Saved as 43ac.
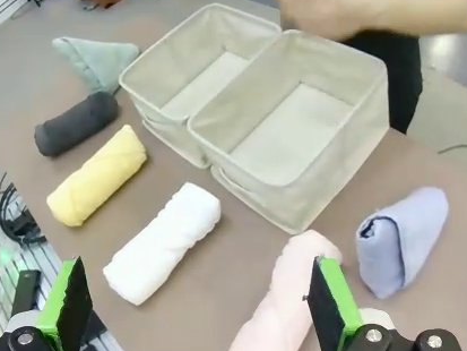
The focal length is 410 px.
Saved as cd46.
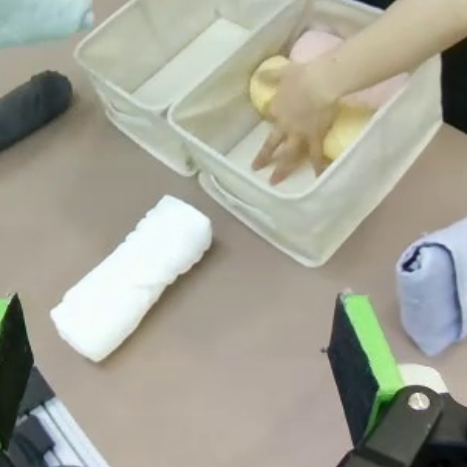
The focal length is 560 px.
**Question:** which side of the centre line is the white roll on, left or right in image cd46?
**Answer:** Left

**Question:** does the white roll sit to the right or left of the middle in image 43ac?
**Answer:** Left

